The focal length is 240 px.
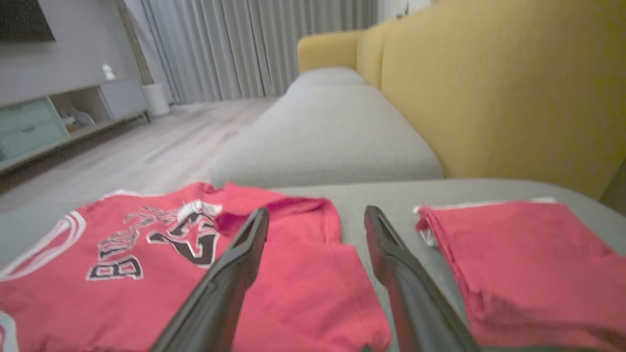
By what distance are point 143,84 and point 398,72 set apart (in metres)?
3.02

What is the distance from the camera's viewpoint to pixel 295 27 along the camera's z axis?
9.735 feet

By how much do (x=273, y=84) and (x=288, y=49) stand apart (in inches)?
18.70

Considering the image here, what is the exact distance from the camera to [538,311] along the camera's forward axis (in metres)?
0.14

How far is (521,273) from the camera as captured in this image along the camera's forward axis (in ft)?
0.53

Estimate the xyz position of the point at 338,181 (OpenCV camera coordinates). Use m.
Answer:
(0.057, -0.034, 0.543)

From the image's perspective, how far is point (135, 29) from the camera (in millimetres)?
2560

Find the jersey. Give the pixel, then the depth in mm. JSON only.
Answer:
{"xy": [146, 273], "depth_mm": 232}

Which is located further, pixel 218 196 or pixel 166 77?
pixel 166 77

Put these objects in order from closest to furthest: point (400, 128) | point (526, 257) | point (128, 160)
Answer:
point (526, 257), point (400, 128), point (128, 160)

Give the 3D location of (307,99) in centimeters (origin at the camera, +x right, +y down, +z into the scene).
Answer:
(-2.4, -42.3, 105.5)

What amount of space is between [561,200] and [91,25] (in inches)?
143.45

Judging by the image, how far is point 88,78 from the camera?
7.399 ft

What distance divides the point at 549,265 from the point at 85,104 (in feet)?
10.04

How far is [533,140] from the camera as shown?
16.87 inches

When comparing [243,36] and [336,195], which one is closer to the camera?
[336,195]

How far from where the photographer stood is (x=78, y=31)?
7.037ft

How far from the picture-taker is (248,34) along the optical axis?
3.03 metres
